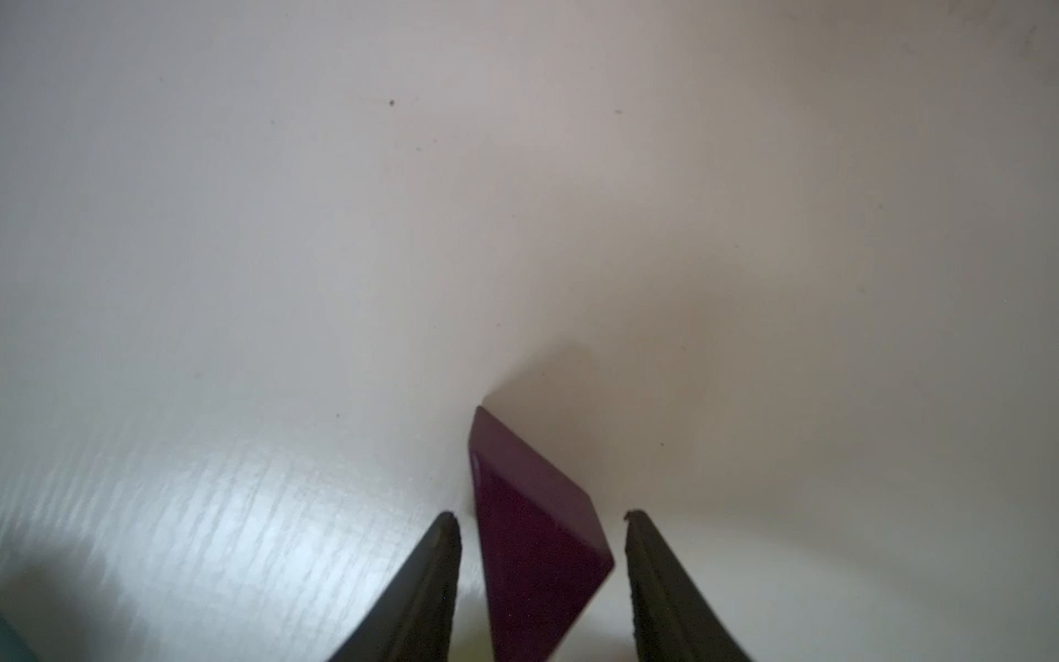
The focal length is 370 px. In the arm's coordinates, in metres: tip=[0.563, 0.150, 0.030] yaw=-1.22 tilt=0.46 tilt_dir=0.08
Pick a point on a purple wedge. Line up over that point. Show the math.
Purple wedge: pixel (533, 544)
Where the gripper would land: (538, 536)
Error right in the image ≈ -0.004 m
Error up in the image ≈ 0.010 m (measured parallel to the ground, though from here the point appears below the landing spot)
Image right, in the arm's axes = (cos(yaw), sin(yaw)) = (cos(-1.22), sin(-1.22)) = (0.344, -0.939)
Image up, in the arm's axes = (-sin(yaw), cos(yaw)) = (0.939, 0.344)
Move = error right * image right + error up * image up = -0.004 * (0.344, -0.939) + 0.010 * (0.939, 0.344) = (0.008, 0.007) m
Goal = tip + move = (0.563, 0.150) + (0.008, 0.007) = (0.571, 0.157) m
Distance to move = sqrt(0.008^2 + 0.007^2) = 0.011 m
Lined up before moving (within 0.02 m)? 0.011 < 0.02, so yes
